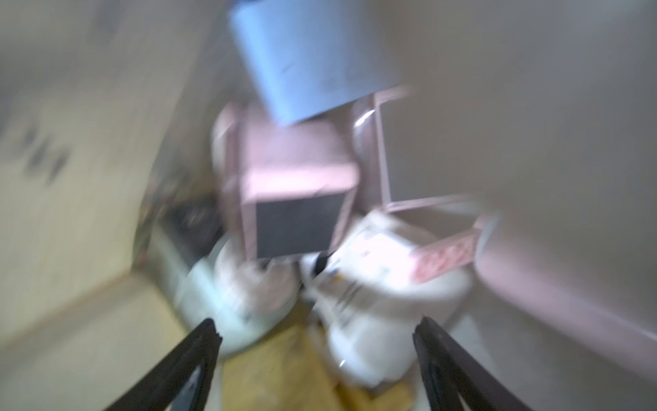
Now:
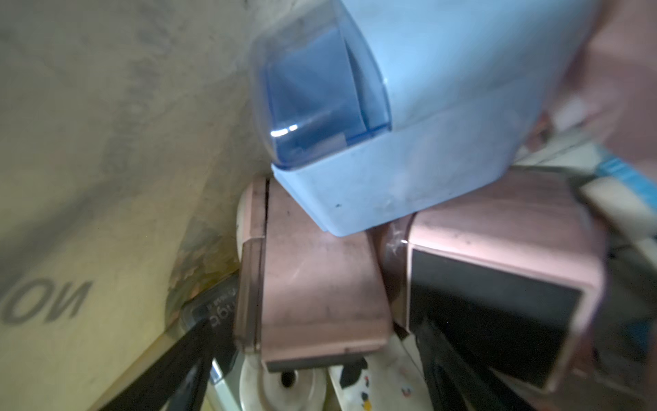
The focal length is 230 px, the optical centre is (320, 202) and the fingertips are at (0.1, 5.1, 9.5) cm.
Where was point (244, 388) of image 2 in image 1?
[222, 267]
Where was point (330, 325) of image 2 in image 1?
[306, 167]
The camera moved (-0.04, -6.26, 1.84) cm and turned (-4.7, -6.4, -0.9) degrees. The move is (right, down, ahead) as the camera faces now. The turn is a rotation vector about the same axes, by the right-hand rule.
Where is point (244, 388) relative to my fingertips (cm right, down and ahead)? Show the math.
Match in image 1: (222, 267)
Lens distortion: small
Corrected for the turn = (222, 267) rotated by (4.7, 6.4, 0.9) degrees = (252, 244)
Disparity in y = 244 - 388 = -144 px
Pixels from centre = 244 - 202 = 42 px
Depth = (focal length × move down - pixels from centre × move ahead) / disparity = (230 × (-6.26) - 42 × 1.84) / (-144) = (-1439.8 - 77.28) / (-144) = -1517.08 / (-144) = 10.5 cm
Right of the camera ≈ -3.5 cm
Down from the camera ≈ 7.9 cm
Offset = (right, down, depth) - fingertips = (-3.5, 7.9, 10.5) - (0.1, 5.1, 9.5) = (-3.6, 2.8, 1.0) cm
Would closing now pinch that exact spot? no
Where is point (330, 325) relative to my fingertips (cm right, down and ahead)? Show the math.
Match in image 1: (306, 167)
Lens distortion: small
Corrected for the turn = (306, 167) rotated by (4.7, 6.4, 0.9) degrees = (332, 147)
Disparity in y = 147 - 325 = -178 px
Pixels from centre = 147 - 202 = -55 px
Depth = (focal length × move down - pixels from centre × move ahead) / disparity = (230 × (-6.26) - (-55) × 1.84) / (-178) = (-1439.8 - (-101.2)) / (-178) = -1338.6 / (-178) = 7.5 cm
Right of the camera ≈ 0.3 cm
Down from the camera ≈ 3.7 cm
Offset = (right, down, depth) - fingertips = (0.3, 3.7, 7.5) - (0.1, 5.1, 9.5) = (0.2, -1.4, -2.0) cm
Would closing now pinch that exact spot? no
